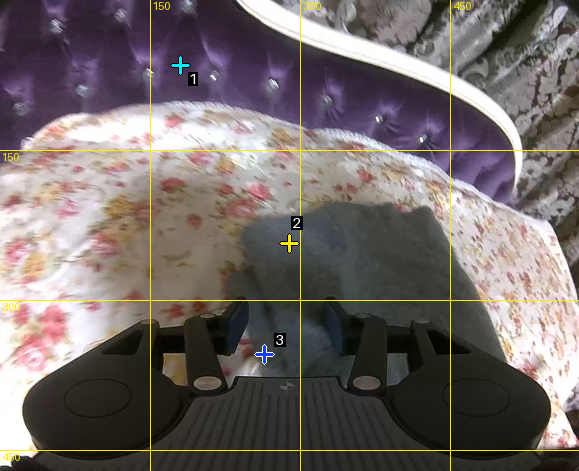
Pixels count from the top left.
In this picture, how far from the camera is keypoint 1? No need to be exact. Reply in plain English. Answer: Roughly 12 in.
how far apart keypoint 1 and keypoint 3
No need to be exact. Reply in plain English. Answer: ~15 in
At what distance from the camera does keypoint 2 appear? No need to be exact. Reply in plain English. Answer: Its depth is about 8 in.
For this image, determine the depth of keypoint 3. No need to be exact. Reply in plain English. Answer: Its depth is about 6 in.
